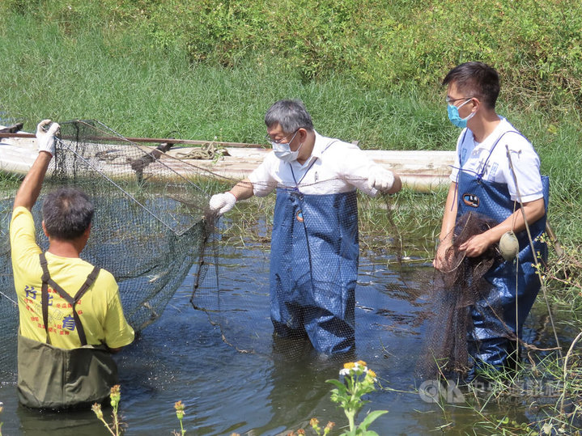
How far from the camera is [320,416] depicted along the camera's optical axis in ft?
13.5

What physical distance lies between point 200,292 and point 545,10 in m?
6.46

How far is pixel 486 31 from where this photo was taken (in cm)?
958

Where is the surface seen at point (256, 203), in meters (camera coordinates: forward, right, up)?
(7.62, -0.36, 0.15)

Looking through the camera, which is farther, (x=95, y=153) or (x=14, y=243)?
(x=95, y=153)

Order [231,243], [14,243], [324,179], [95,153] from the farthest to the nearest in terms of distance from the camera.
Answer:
[231,243]
[95,153]
[324,179]
[14,243]

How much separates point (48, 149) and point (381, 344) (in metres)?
2.48

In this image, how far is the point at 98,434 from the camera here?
3765mm

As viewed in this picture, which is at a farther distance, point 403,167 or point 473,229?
point 403,167

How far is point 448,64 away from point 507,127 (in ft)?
20.5

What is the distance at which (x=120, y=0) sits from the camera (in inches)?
551

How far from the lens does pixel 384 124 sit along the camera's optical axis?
354 inches

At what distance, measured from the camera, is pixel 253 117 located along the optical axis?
9.40 meters

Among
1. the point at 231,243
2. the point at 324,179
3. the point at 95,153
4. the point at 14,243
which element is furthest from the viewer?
the point at 231,243

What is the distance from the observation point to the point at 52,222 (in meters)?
3.33

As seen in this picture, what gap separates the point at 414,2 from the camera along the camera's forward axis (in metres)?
12.3

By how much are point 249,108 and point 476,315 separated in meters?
6.16

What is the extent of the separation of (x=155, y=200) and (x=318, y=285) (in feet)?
5.68

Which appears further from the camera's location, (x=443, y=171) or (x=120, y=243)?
(x=443, y=171)

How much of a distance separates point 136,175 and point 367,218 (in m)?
2.55

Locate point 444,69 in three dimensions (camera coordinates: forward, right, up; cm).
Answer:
(965, 202, 195)

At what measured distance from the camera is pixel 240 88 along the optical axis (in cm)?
1022

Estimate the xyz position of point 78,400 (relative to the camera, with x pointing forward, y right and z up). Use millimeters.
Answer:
(3584, -1046, -898)
